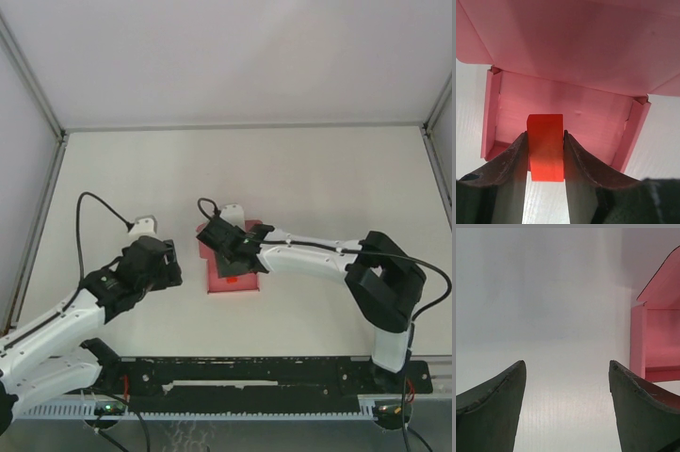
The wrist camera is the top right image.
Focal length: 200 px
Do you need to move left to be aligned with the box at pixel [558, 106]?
no
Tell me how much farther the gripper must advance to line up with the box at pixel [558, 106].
approximately 3.9 centimeters
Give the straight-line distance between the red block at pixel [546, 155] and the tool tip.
approximately 1.6 centimeters
